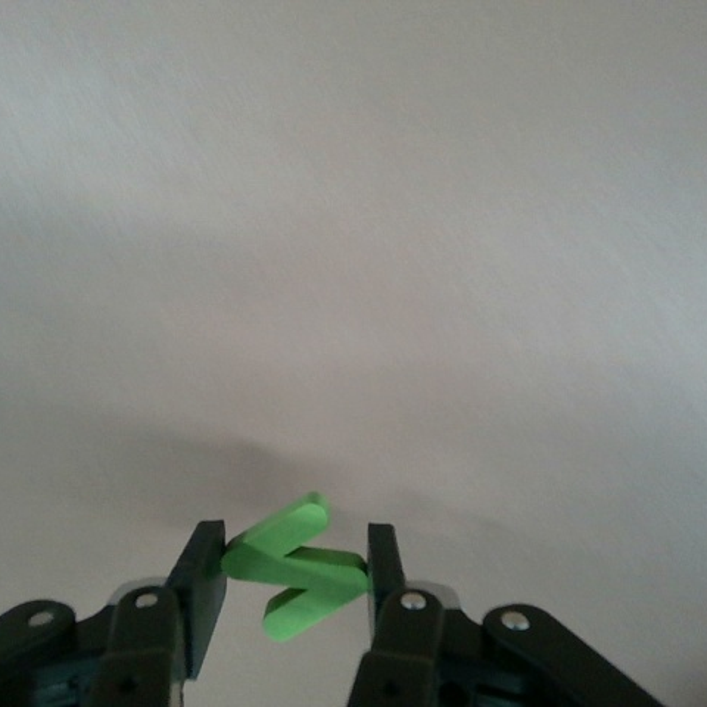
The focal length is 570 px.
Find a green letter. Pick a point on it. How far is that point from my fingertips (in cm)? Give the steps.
Where the fingertips would meet: pixel (294, 575), depth ≈ 16.4 cm
Green letter: pixel (293, 566), depth ≈ 14.9 cm
Ahead = object depth - fingertip depth = 14.9 - 16.4 = -1.5 cm
Right of the fingertips ≈ 0.1 cm
Down from the fingertips ≈ -0.8 cm
Total distance = √(ahead² + right² + down²) = √((-1.5)² + 0.1² + (-0.8)²) = 1.7 cm
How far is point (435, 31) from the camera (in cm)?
18.3
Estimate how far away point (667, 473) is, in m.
0.201
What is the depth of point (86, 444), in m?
0.208
